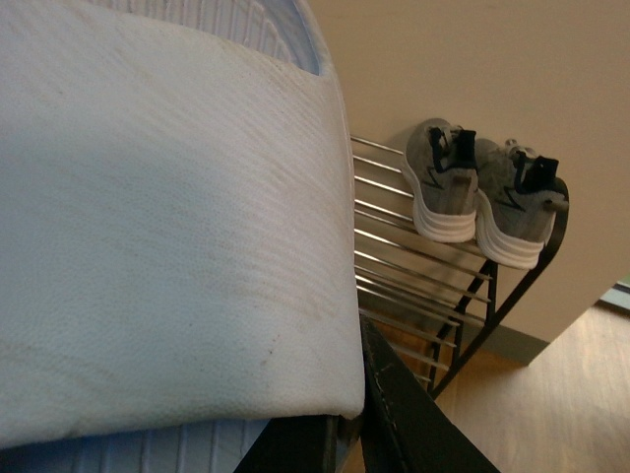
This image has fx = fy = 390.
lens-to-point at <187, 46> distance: 7.2 cm
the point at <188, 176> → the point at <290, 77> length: 3.2 cm
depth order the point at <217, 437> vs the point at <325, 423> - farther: the point at <217, 437>
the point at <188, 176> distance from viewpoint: 6.6 cm
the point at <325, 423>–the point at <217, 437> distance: 3.2 cm
